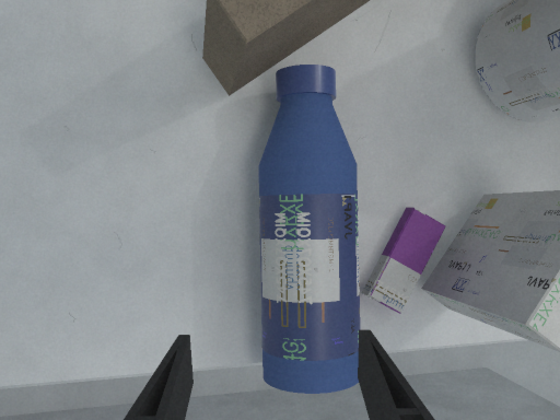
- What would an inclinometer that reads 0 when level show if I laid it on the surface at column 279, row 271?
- ~48°.
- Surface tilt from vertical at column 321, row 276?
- ~89°.
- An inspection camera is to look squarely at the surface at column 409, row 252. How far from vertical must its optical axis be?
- ~0°.
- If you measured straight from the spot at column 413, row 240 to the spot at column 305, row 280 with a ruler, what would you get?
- ~8.0 centimetres.
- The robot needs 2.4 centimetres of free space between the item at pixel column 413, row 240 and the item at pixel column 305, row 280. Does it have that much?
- No.
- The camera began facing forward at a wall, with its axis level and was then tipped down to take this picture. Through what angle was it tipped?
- ~80°.
